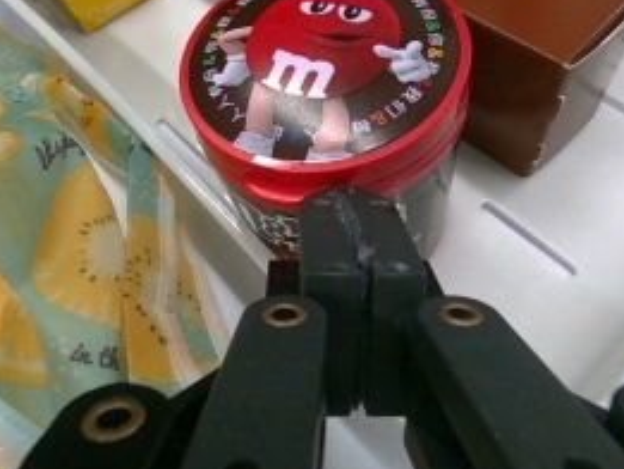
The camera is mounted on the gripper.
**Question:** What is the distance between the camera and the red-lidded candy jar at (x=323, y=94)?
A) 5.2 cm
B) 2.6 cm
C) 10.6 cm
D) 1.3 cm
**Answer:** C)

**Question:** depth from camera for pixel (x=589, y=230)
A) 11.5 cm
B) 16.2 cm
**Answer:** B)

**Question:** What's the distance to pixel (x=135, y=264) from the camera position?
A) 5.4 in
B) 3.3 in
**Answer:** A)

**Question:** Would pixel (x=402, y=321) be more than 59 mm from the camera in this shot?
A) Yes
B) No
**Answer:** A)

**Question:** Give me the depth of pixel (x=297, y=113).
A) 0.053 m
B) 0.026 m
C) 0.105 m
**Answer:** C)

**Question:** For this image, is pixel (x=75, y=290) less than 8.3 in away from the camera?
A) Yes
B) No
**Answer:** A)

